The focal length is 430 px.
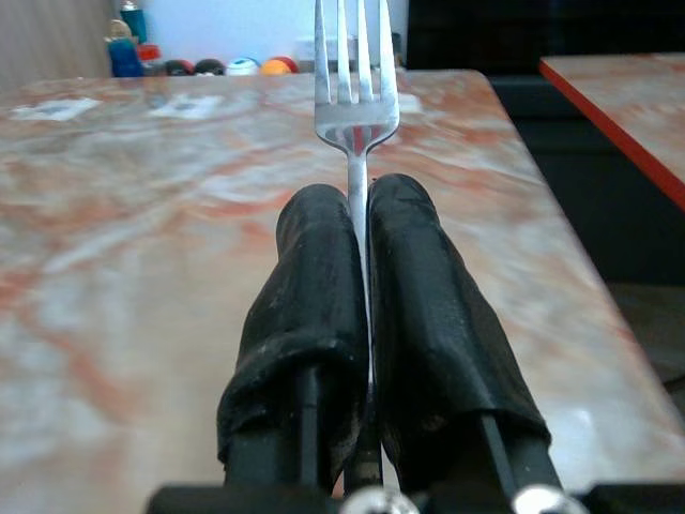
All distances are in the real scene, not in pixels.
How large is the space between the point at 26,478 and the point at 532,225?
34.5cm

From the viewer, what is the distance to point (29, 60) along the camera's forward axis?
94.6cm

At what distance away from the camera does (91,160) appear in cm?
49.2

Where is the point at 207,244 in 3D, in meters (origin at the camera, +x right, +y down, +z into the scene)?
(-0.103, -0.006, 0.328)

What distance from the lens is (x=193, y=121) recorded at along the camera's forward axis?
606mm

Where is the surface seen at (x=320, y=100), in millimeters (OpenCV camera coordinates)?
(-6, -43, 121)

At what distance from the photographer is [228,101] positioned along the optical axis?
0.699m

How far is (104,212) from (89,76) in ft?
3.143

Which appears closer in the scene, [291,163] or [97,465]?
[97,465]

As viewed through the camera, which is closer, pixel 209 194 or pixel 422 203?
pixel 422 203

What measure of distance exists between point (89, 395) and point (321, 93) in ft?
0.632

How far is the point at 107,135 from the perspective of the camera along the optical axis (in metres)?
0.570

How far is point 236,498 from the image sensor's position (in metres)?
0.047

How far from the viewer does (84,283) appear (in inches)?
11.56

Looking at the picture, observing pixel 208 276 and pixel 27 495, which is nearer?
pixel 27 495

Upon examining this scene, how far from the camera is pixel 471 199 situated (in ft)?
1.231

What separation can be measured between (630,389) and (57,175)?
1.759ft
